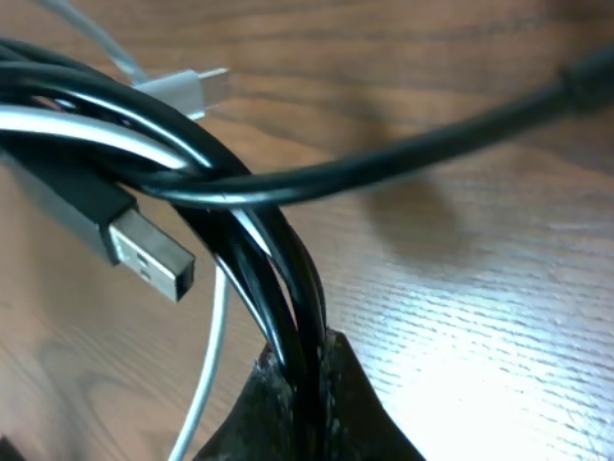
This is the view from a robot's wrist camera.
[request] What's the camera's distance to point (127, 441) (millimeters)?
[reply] 339
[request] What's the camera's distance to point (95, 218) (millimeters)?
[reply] 85
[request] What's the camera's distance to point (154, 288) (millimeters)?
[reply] 286
